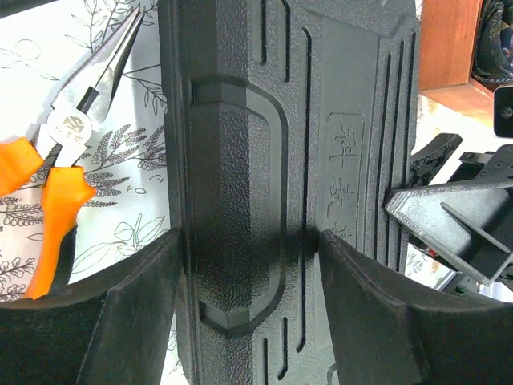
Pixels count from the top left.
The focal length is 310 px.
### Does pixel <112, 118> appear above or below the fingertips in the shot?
above

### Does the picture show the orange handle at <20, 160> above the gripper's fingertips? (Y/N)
Y

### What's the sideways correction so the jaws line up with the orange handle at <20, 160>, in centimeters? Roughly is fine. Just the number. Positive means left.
8

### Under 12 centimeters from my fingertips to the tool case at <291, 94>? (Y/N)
Y

